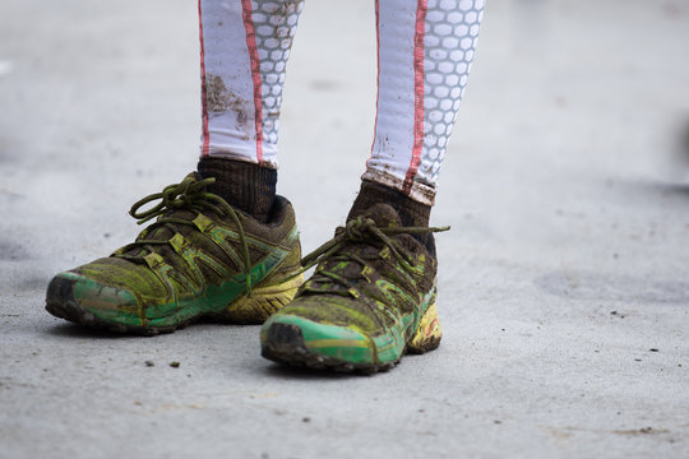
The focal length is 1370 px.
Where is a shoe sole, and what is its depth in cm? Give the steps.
Pixel: (230, 314)
Endpoints: (49, 311), (294, 296)
Size in pixels = √((294 − 49)² + (311 − 296)²) = 245 px
Actual size ≈ 25.6 cm
Distance = focal length × actual size / size in pixels = 1370 × 25.6 / 245 = 143.2 cm
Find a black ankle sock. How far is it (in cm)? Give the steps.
Pixel: (400, 204)
Endpoints: (359, 190), (434, 239)
Size in pixels = √((434 − 359)² + (239 − 190)²) = 90 px
Actual size ≈ 8.9 cm
Distance = focal length × actual size / size in pixels = 1370 × 8.9 / 90 = 135.5 cm
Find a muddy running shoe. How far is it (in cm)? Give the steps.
Pixel: (186, 265)
Endpoints: (46, 301), (296, 240)
Size in pixels = √((296 − 46)² + (301 − 240)²) = 257 px
Actual size ≈ 26.1 cm
Distance = focal length × actual size / size in pixels = 1370 × 26.1 / 257 = 139.1 cm
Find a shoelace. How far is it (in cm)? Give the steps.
Pixel: (361, 236)
Endpoints: (301, 265), (448, 226)
Size in pixels = √((448 − 301)² + (265 − 226)²) = 152 px
Actual size ≈ 14.8 cm
Distance = focal length × actual size / size in pixels = 1370 × 14.8 / 152 = 133.4 cm
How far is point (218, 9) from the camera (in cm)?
142.1
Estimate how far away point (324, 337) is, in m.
1.24
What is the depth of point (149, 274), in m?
1.34
